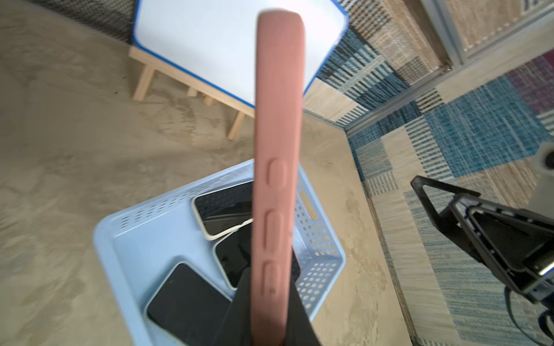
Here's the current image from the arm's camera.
(1) What distance is the surface at (385, 174) from the camera at? In centimetres, please. Tell me briefly.
Solution: Around 71.6 cm.
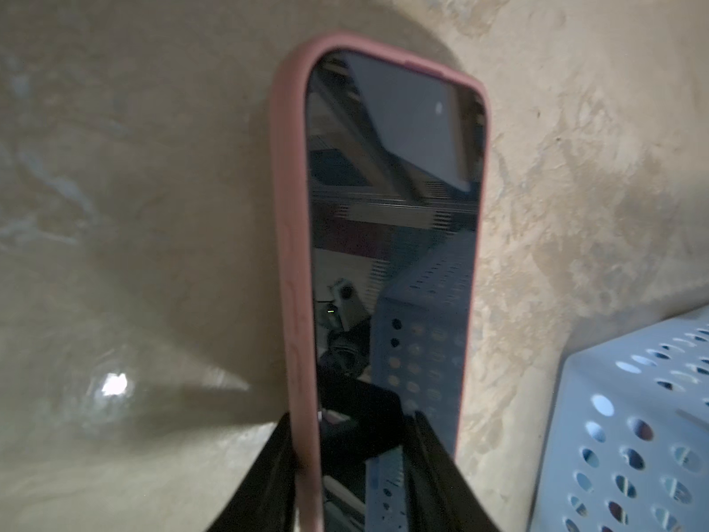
(2) What distance is the surface at (190, 213) from the camera at? In centimetres, please. Tell me briefly.
Solution: Around 7.1 cm.
